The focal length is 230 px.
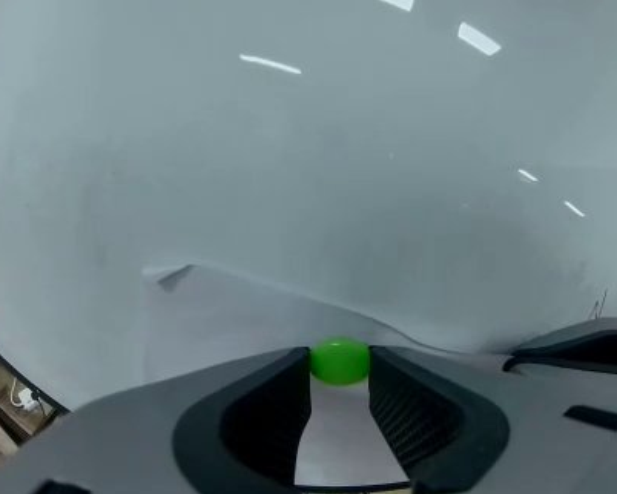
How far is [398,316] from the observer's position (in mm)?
109

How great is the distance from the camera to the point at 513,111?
72 mm

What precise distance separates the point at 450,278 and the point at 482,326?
4.7cm

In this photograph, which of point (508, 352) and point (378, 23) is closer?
point (378, 23)

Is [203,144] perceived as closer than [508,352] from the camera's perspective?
Yes

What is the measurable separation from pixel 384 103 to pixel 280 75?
0.04 metres

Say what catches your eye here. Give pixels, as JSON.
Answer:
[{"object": "green magnet", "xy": [341, 361]}]

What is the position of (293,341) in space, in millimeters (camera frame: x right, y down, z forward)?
(-8, 47, 114)

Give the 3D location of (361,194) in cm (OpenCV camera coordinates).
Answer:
(2.1, -2.2, 9.0)

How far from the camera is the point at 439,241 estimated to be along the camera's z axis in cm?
9.5

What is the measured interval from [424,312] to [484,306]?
39 millimetres

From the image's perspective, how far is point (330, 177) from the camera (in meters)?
0.09

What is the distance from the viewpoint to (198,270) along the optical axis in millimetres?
104

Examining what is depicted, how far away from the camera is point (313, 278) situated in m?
0.10

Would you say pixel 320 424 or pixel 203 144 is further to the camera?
pixel 320 424

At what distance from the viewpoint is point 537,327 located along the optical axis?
112mm

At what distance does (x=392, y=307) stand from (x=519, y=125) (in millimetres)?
112

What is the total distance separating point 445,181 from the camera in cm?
8.6
